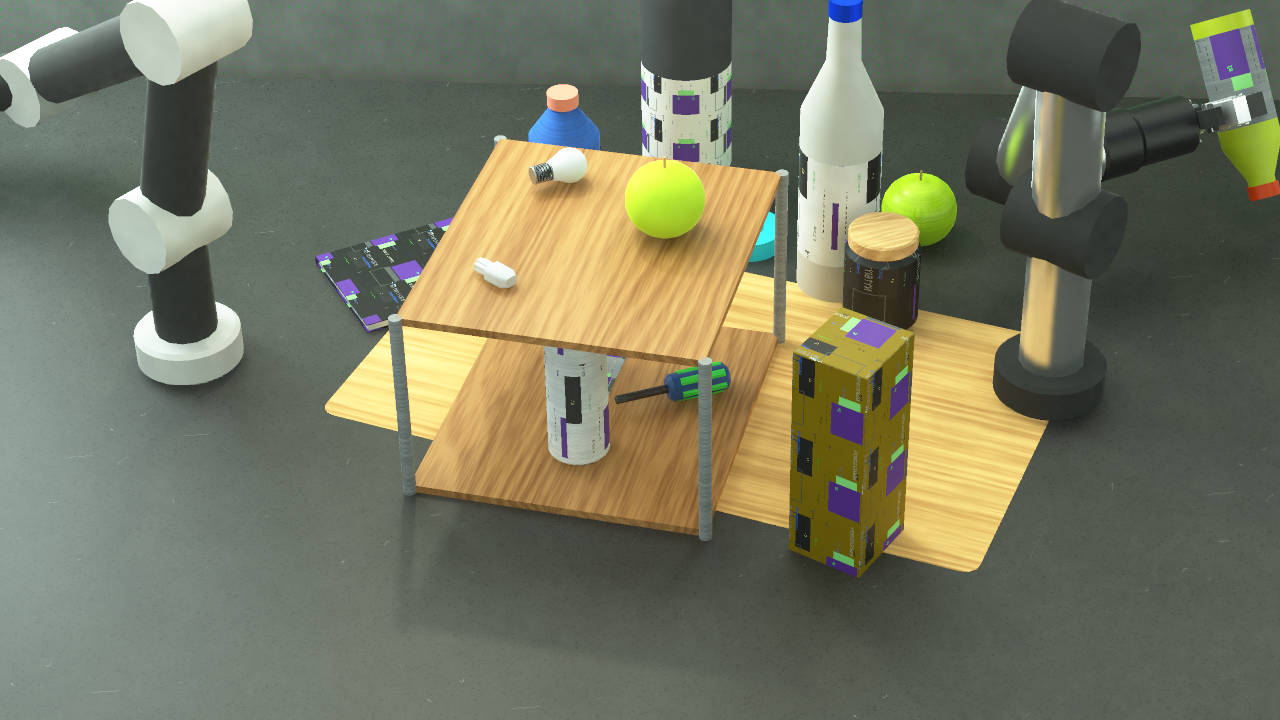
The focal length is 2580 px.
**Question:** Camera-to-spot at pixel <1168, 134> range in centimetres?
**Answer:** 240 cm

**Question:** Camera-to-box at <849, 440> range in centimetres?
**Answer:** 203 cm

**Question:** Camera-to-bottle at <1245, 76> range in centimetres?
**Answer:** 243 cm

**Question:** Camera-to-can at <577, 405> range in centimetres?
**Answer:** 218 cm

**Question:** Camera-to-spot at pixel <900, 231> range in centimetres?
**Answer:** 234 cm

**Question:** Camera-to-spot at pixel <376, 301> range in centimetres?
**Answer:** 243 cm

